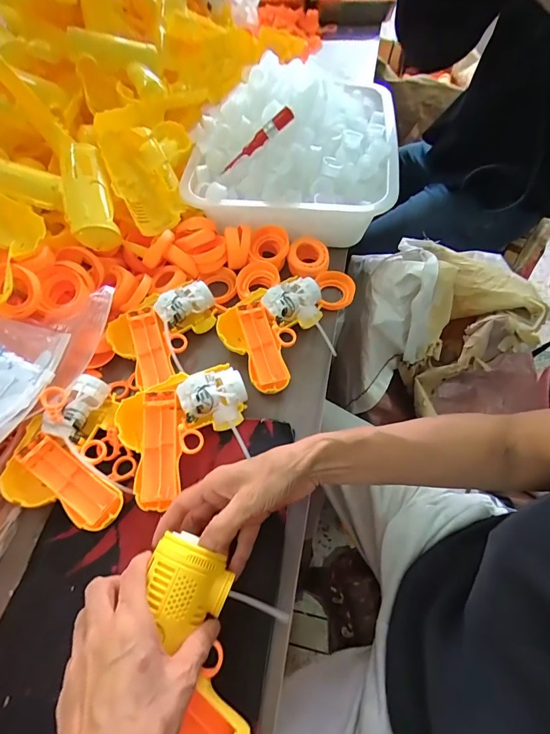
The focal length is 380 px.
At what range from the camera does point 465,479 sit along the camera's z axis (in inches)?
14.12

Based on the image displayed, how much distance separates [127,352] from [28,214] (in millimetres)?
189

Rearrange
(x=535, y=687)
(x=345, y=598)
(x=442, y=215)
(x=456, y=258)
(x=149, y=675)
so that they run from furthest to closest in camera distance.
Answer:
1. (x=442, y=215)
2. (x=456, y=258)
3. (x=345, y=598)
4. (x=149, y=675)
5. (x=535, y=687)

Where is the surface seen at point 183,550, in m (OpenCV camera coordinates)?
(-0.070, 0.141, 0.288)

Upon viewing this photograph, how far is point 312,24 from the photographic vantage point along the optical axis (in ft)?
3.475

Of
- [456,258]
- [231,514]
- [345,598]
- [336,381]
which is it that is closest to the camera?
[231,514]

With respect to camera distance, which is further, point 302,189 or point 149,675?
point 302,189

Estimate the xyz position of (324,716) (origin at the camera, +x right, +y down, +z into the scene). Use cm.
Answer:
(4.9, 34.4, 37.0)

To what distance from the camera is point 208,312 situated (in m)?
0.493

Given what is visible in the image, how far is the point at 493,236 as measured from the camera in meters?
0.845

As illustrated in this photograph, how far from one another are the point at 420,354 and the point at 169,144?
0.468 m

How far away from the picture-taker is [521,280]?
22.19 inches

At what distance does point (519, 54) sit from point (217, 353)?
0.602 metres

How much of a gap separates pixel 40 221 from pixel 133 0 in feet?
1.663

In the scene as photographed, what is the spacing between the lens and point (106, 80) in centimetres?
56.8

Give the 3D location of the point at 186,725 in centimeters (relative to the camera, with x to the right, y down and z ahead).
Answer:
(-6.4, 25.7, 26.9)

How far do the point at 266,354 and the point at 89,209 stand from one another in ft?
0.894

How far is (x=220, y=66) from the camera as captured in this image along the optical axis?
2.023 ft

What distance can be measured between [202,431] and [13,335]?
229mm

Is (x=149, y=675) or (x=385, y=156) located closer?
(x=149, y=675)

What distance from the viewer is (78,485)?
0.364 metres

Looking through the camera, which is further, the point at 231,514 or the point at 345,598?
the point at 345,598

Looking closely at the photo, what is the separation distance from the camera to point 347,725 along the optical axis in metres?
0.366
